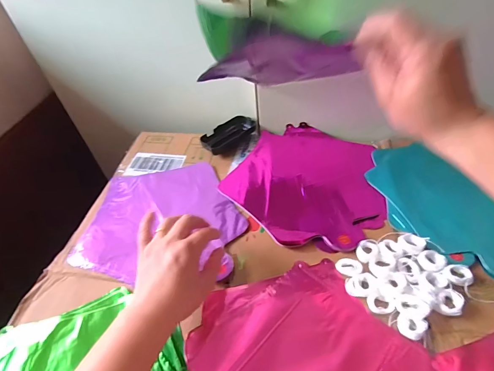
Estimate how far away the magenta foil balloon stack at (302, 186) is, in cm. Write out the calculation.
Edge pixels: (221, 193), (381, 194)
Physical span ≈ 25.4 cm
Span in pixels = √((381 - 221)² + (194 - 193)²) = 160 px
Focal length ≈ 310 px
Depth = focal length · physical span / span in pixels = 310 · 25.4 / 160 = 49.2 cm
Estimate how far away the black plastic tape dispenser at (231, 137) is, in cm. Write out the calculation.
Edge pixels: (207, 150), (255, 120)
Physical span ≈ 10.7 cm
Span in pixels = √((255 - 207)² + (150 - 120)²) = 57 px
Depth = focal length · physical span / span in pixels = 310 · 10.7 / 57 = 58.2 cm
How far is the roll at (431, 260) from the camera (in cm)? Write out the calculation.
Edge pixels: (417, 260), (446, 260)
Physical span ≈ 3.7 cm
Span in pixels = 446 - 417 = 29 px
Depth = focal length · physical span / span in pixels = 310 · 3.7 / 29 = 39.6 cm
